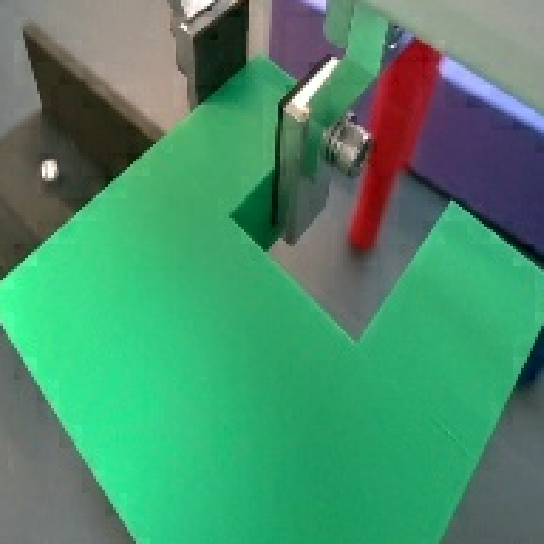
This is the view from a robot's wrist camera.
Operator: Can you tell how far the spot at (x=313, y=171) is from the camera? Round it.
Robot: It's roughly 5 in from the lens.
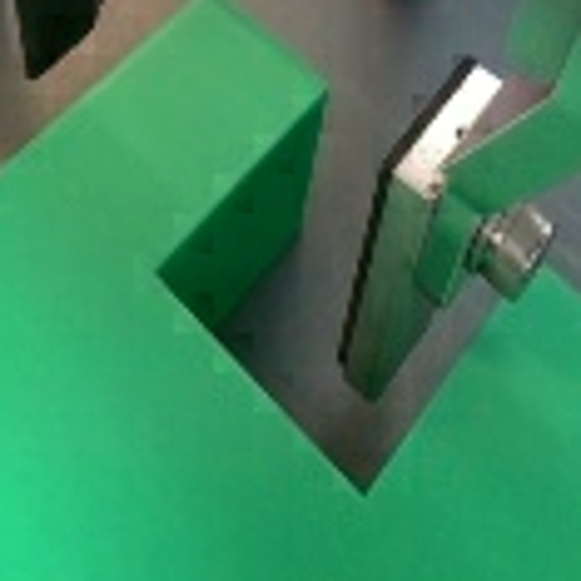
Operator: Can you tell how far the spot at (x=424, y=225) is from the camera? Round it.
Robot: It's roughly 4 in from the lens.
